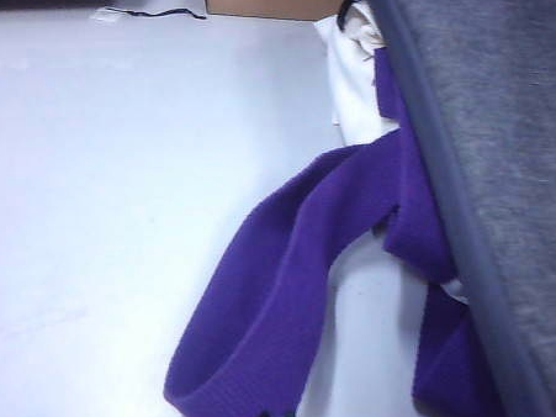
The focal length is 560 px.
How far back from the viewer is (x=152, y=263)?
275 millimetres

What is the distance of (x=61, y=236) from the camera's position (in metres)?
0.288

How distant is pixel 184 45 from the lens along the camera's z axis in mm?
430

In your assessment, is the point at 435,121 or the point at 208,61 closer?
the point at 435,121

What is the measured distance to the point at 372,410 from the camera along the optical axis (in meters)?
0.221

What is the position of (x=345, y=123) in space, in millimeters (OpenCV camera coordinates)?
(40, -49, 325)

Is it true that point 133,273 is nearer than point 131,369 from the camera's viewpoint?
No

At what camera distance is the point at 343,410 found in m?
0.222

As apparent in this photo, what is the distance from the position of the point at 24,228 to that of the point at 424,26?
8.56 inches

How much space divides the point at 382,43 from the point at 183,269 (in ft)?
0.514

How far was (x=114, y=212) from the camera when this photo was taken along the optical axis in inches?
11.82

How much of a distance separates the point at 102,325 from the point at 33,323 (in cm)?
2.9

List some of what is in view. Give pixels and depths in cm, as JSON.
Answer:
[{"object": "purple strap", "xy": [286, 291], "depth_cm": 21.3}, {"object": "grey sleeve", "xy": [545, 157], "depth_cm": 19.9}]

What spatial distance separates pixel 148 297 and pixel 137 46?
0.236 m

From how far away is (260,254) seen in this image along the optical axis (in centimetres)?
26.9

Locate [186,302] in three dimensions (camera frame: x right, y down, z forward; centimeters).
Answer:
(-4.1, 4.3, 25.9)

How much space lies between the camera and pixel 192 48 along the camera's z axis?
42.6 cm

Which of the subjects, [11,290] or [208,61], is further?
[208,61]
